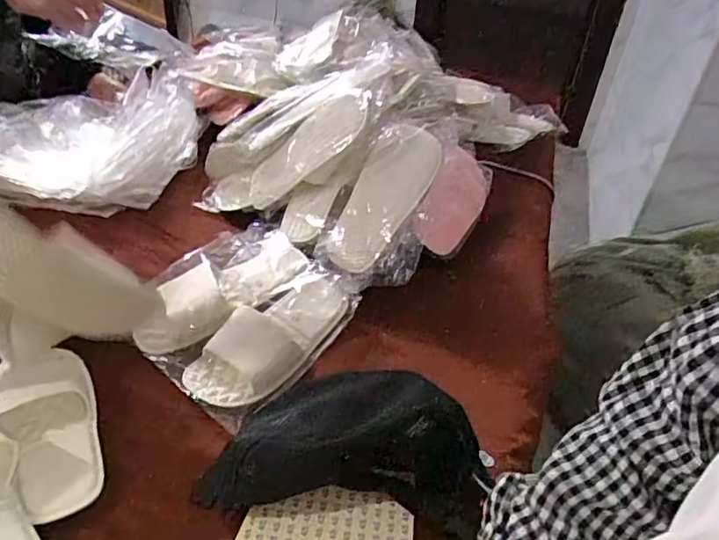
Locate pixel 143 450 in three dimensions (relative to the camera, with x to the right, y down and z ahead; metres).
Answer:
(-0.228, 0.191, 0.602)

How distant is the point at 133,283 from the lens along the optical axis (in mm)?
616

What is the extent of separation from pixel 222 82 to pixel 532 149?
0.622 meters

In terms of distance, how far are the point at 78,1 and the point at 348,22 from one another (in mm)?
520

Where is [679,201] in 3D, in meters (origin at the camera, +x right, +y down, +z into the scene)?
(0.896, -0.190, 1.593)

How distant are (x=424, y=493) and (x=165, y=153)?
0.749 m

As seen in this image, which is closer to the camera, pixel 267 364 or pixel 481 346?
pixel 267 364

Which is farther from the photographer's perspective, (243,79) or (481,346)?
(243,79)

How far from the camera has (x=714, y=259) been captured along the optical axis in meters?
1.437

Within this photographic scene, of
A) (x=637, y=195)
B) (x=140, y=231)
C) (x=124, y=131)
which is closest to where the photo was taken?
(x=140, y=231)

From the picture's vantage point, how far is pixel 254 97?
3.484 feet

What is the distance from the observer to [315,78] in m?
0.994

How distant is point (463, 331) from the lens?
90.8cm

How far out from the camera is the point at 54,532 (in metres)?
0.529

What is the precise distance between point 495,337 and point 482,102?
50.5cm

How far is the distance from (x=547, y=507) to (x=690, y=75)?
144.5 cm

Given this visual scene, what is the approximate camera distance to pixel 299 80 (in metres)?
1.020

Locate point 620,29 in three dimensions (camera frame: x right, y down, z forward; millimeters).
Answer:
(1002, -924, 2192)

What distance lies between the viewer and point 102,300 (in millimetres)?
614

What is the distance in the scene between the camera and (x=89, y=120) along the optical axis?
1.088 meters

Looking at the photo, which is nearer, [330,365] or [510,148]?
[330,365]

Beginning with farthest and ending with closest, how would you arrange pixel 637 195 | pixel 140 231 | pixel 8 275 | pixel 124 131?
1. pixel 637 195
2. pixel 124 131
3. pixel 140 231
4. pixel 8 275

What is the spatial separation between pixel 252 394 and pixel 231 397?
0.078ft
